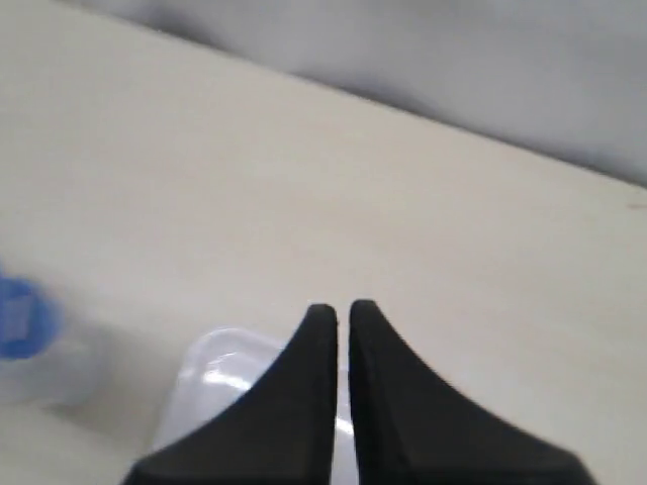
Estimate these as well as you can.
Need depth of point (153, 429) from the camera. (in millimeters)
~343mm.
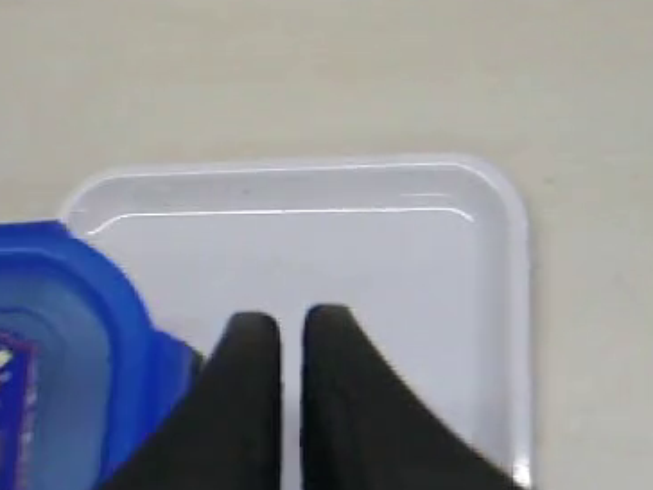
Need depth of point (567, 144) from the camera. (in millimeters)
~338mm.
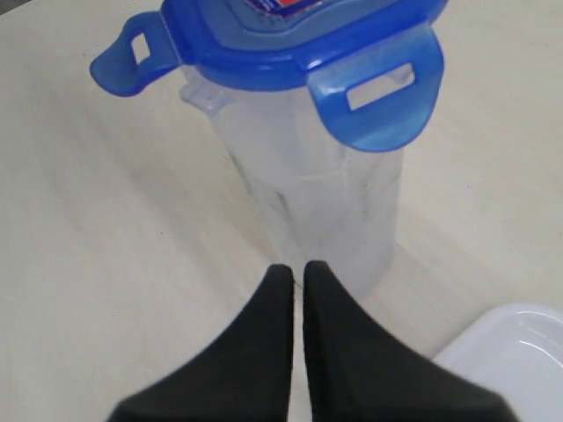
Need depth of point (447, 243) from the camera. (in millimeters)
~263mm.
